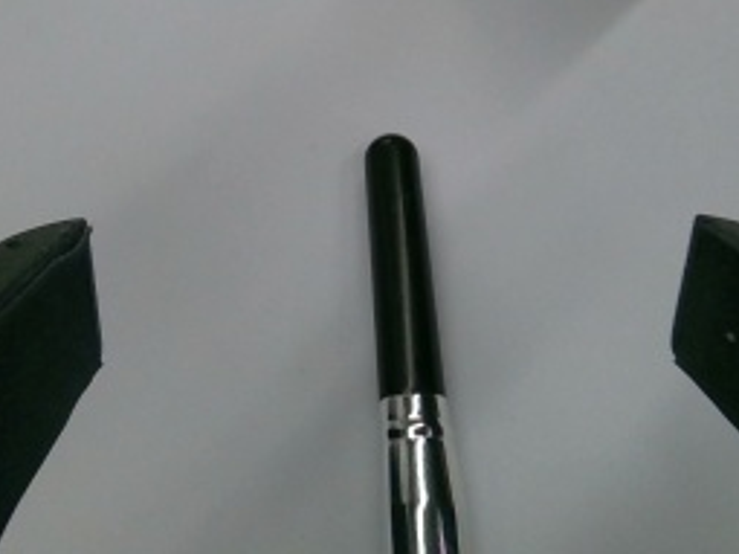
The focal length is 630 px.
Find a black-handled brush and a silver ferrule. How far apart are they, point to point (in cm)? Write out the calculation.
Black-handled brush: pixel (404, 294), depth: about 16.5 cm
Silver ferrule: pixel (418, 430), depth: about 14.8 cm
Offset in the image plane: about 3.0 cm
Depth offset = 16.5 - 14.8 = 1.7 cm
Distance = sqrt(offset in the image plane^2 + depth offset^2) = sqrt(3.0^2 + 1.7^2) = 3.4 cm
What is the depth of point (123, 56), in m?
0.249
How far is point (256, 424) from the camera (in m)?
0.172
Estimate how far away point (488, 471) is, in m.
0.156
